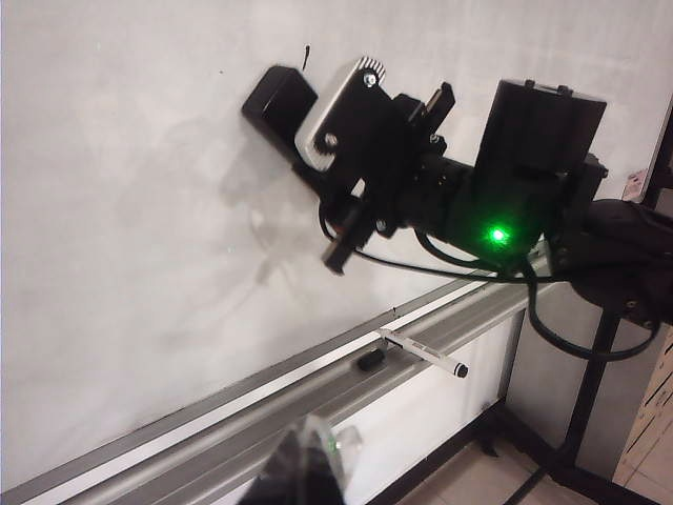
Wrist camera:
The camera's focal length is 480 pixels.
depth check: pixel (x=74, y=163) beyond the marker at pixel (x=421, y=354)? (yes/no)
No.
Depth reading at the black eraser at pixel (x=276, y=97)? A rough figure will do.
36 cm.
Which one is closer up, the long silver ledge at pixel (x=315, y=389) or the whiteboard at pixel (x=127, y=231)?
Looks like the whiteboard.
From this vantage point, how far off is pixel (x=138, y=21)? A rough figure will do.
Estimated at 30 cm.
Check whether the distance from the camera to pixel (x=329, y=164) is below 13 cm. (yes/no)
No.
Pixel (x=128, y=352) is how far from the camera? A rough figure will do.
Somewhere near 38 cm.
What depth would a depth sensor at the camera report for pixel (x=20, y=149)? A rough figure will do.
The camera is 28 cm from pixel (x=20, y=149).
